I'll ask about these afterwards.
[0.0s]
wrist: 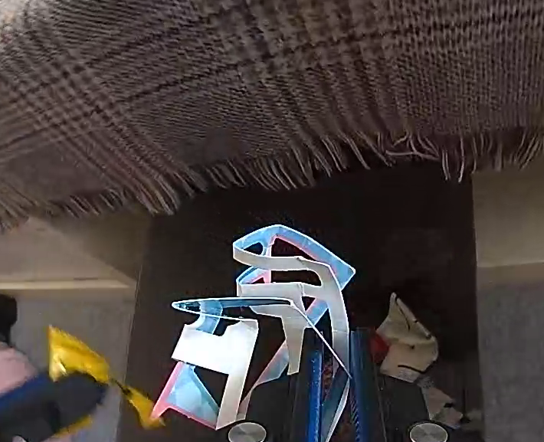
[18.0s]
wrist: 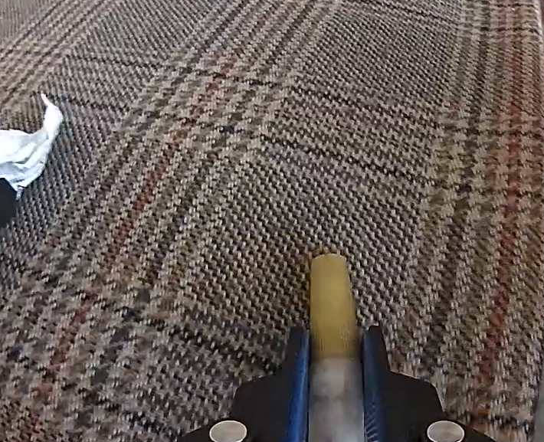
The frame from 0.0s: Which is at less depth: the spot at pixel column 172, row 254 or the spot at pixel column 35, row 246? the spot at pixel column 172, row 254
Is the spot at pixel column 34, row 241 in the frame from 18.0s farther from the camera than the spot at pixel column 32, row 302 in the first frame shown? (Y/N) N
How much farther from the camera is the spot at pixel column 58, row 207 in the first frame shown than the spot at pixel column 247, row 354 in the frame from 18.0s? 0.180 m
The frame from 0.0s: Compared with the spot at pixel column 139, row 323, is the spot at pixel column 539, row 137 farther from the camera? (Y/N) N
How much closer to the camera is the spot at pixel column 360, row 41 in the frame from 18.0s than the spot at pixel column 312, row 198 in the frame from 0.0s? 0.049 m
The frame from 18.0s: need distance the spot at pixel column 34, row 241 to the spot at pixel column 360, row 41 0.160 m
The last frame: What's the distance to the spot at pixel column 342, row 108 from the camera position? 0.177 m
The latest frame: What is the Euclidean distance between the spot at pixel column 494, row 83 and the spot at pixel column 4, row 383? 0.218 m
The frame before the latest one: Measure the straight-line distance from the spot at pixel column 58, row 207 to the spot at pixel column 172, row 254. 0.102 m
